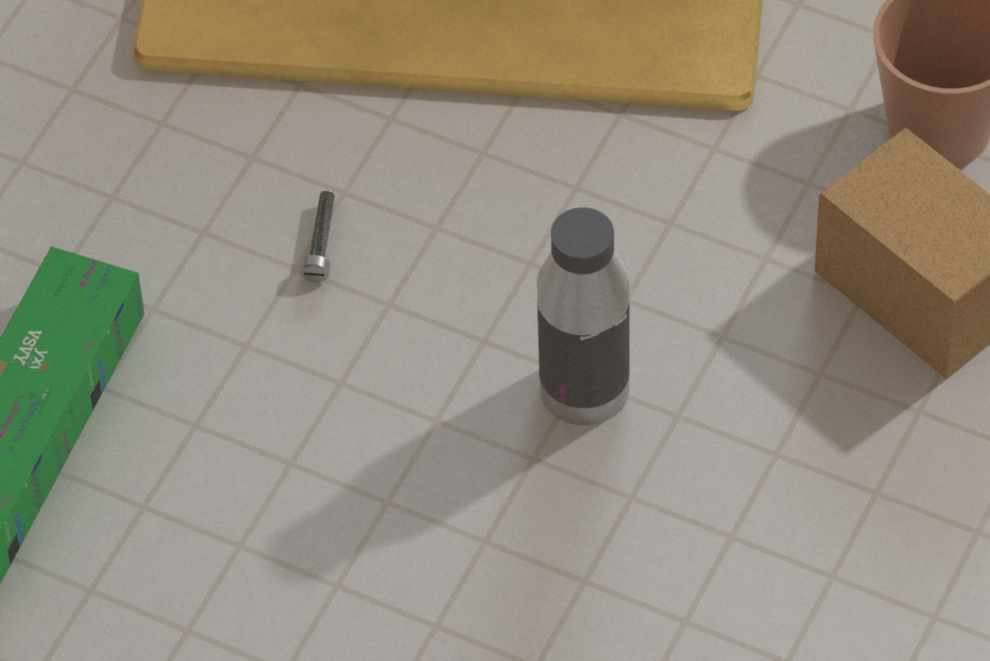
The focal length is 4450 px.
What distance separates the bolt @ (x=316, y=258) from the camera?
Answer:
around 7.3 ft
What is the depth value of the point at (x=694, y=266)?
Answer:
around 7.4 ft
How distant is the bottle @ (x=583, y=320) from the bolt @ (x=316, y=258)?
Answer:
around 0.6 ft
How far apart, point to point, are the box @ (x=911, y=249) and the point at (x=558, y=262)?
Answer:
around 0.6 ft
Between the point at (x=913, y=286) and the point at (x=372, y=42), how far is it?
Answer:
around 1.1 ft
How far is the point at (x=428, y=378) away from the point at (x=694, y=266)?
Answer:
around 0.5 ft
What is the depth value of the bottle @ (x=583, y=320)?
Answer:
around 7.0 ft
